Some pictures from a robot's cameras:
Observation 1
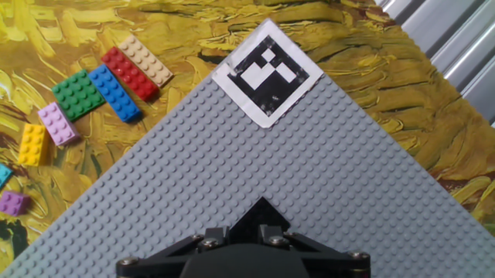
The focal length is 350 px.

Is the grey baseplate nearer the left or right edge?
Right
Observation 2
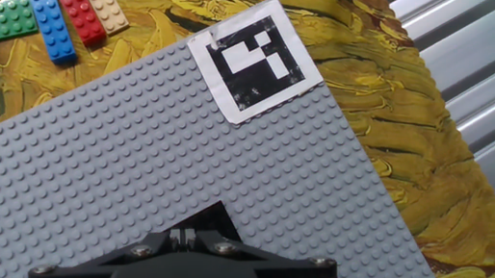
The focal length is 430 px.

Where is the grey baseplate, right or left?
Left
